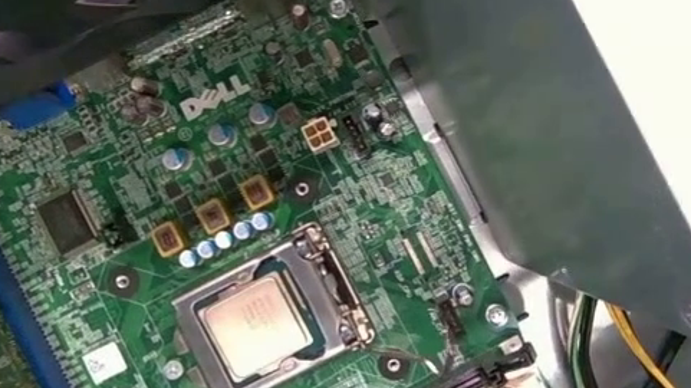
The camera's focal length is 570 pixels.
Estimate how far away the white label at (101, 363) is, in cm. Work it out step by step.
True size ≈ 1.4 cm
Edges: (88, 371), (121, 354)
Apparent size = sqrt((121 - 88)^2 + (371 - 354)^2) = 37 px
Depth = focal length * true size / apparent size = 570 * 1.4 / 37 = 21.6 cm
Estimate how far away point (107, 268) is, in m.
0.212
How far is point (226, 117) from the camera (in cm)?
21.6
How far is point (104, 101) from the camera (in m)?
0.213
